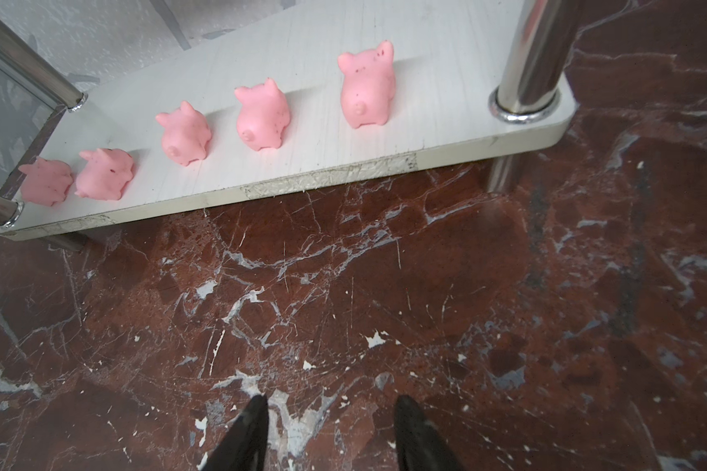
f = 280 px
Question: What's the camera depth reading for the small pink pig at (369, 81)?
Answer: 15.5 cm.

Question: How far should you strafe to line up with the small pink pig at (369, 81)?
Answer: Right by 2.6 cm.

Question: How much more must the gripper move forward for its fingers to be level with the toy at (47, 180)?
Answer: 19.8 cm.

Question: Before grasping the toy at (47, 180), what lateral and vertical alignment move is needed?
Answer: Left by 25.4 cm, up by 2.4 cm.

